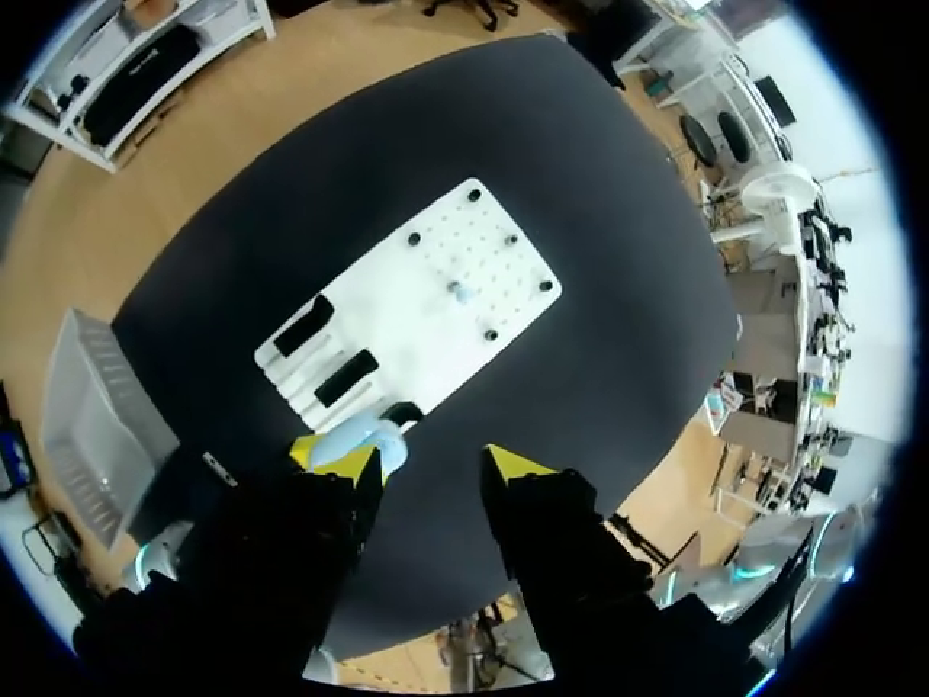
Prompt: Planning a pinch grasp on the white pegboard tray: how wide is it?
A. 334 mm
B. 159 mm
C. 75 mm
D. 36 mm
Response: B

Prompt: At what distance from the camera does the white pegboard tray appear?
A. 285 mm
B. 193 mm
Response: A

